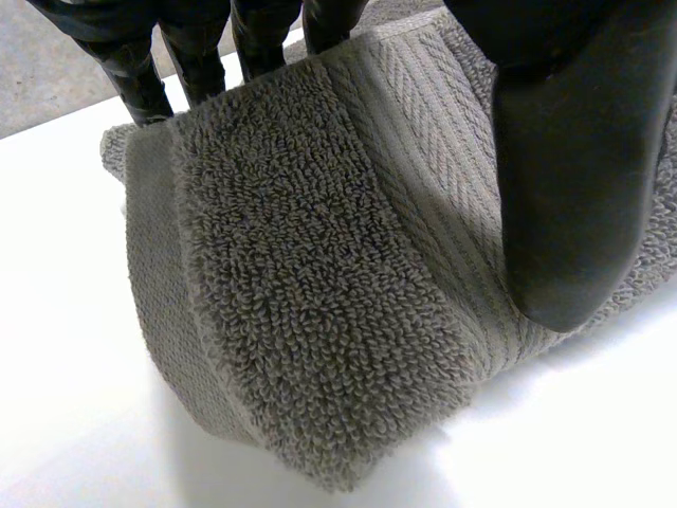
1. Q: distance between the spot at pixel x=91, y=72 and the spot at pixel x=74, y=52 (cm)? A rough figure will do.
Approx. 3 centimeters
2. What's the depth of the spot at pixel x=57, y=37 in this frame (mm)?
Approx. 504 millimeters
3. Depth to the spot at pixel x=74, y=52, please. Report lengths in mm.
Approx. 519 millimeters
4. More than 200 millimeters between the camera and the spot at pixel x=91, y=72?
Yes
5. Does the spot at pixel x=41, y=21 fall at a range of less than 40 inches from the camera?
Yes
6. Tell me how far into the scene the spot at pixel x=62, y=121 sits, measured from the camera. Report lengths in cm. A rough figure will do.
Approx. 51 centimeters
